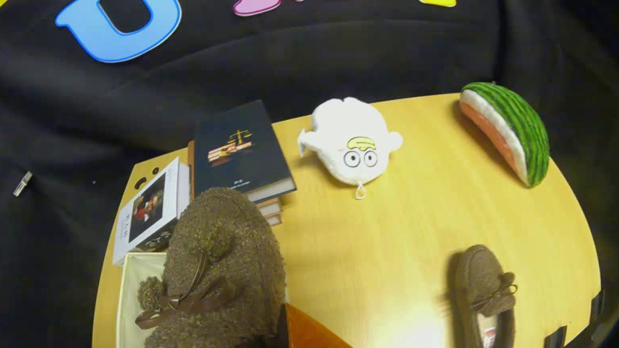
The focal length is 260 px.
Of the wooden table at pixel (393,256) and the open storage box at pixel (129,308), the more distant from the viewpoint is the wooden table.
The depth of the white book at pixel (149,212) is 43.1 cm.
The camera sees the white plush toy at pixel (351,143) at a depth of 45.1 cm.
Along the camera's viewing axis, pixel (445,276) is 35.0 cm out.
